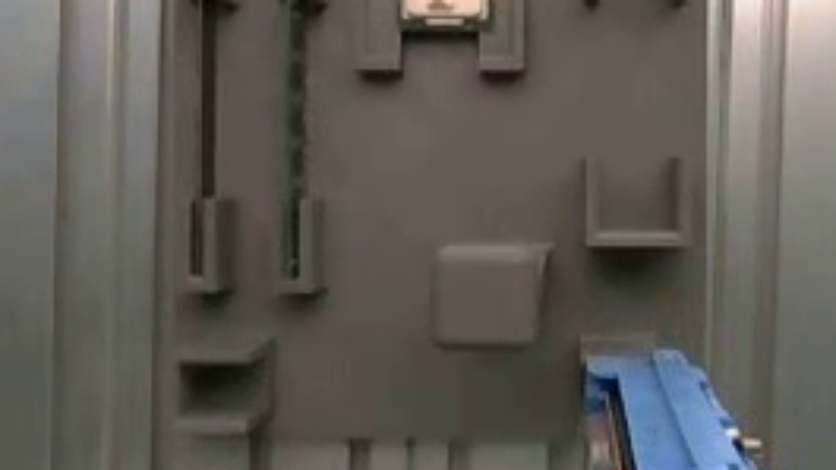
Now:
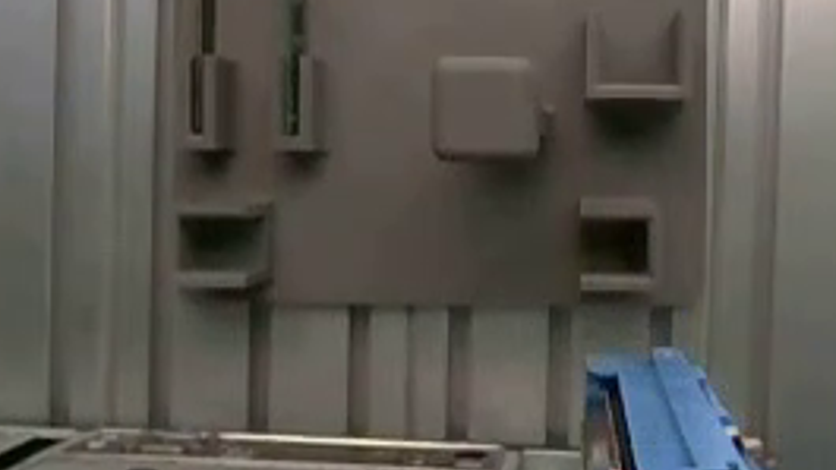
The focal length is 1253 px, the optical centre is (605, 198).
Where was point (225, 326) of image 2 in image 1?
[226, 455]
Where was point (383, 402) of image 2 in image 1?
out of view
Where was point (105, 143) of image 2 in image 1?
[106, 276]
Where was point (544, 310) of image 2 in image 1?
[543, 444]
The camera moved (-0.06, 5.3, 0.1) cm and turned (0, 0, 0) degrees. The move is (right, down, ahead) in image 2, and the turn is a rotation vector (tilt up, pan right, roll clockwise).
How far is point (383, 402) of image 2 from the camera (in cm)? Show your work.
Same point in image 1: out of view, so can't triangulate
Depth ≈ 49.1 cm
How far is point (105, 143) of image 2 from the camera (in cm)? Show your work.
Same point in image 1: (106, 276)
Lens distortion: small
Without the rotation = (106, 276) rotated by (0, 0, 0) degrees = (106, 276)
Disparity in y = 276 - 143 = 133 px
Pixels from centre = 276 - 198 = 78 px
Depth = (focal length × move down - pixels from centre × move ahead) / disparity = (1253 × 5.3 - 78 × 0.1) / 133 = (6640.9 - 7.8) / 133 = 6633.1 / 133 = 49.9 cm
